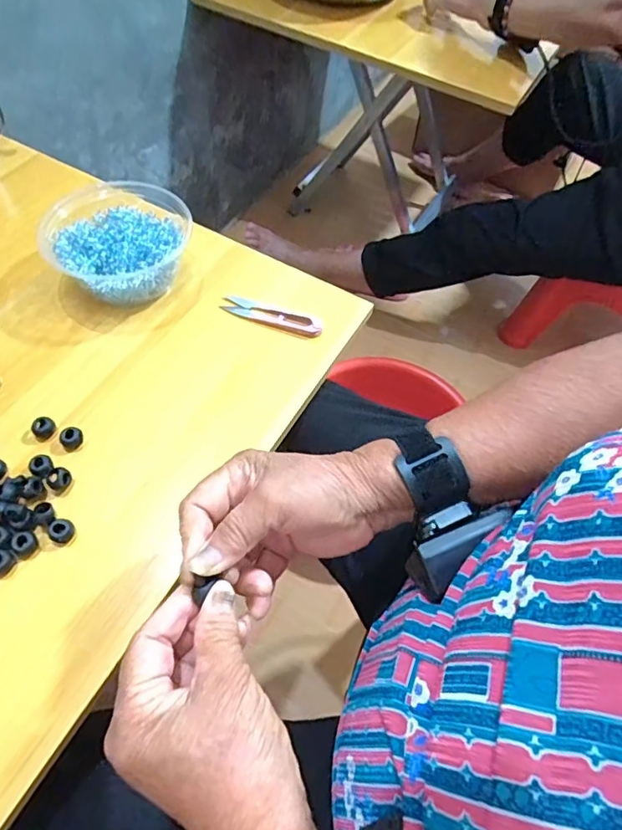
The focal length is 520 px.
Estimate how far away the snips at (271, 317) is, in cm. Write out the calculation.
Edges: (222, 305), (322, 331)
Physical span ~ 10.1 cm
Apparent span = sqrt((322 - 222)**2 + (331 - 305)**2) = 103 px
Distance from the camera = focal length * physical span / apparent span = 520 * 10.1 / 103 = 51.0 cm
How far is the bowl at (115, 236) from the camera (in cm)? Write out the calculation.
Edges: (37, 233), (191, 233)
Physical span ~ 14.6 cm
Apparent span = 191 - 37 = 154 px
Distance from the camera = focal length * physical span / apparent span = 520 * 14.6 / 154 = 49.3 cm
